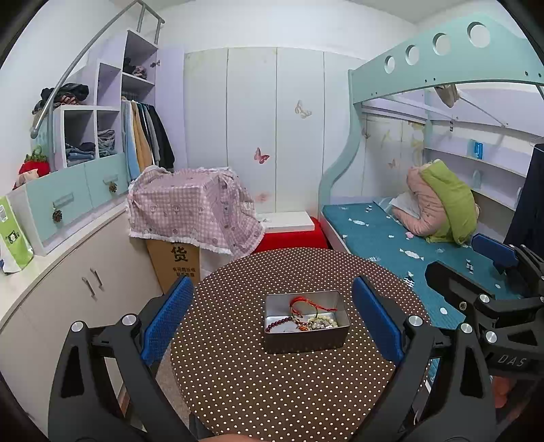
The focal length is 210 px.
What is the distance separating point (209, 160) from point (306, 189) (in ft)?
2.79

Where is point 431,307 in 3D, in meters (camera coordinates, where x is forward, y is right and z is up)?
(0.650, 0.697, -0.384)

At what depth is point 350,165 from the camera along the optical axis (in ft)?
5.54

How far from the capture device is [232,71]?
134.4cm

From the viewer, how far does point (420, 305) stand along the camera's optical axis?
37.1cm

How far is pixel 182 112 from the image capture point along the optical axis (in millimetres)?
1389

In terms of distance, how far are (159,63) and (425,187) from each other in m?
2.27

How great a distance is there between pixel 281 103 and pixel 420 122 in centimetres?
140.5

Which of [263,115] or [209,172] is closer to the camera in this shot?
[209,172]

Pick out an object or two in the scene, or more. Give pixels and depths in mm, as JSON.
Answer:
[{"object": "table", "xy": [289, 390], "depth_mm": 244}, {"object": "matt brushed-metal tin", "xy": [306, 335], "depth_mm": 292}]

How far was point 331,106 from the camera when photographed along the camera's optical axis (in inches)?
59.02

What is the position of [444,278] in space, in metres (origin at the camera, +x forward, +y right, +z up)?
(0.089, 0.103, -0.035)

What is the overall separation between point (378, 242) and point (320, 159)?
0.84 m

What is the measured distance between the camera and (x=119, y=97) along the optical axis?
0.84m

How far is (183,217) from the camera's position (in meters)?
1.03

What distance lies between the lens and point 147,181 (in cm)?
113.0

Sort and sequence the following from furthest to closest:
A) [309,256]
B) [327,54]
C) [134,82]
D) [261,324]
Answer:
[327,54]
[134,82]
[309,256]
[261,324]

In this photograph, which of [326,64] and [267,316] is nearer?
[267,316]
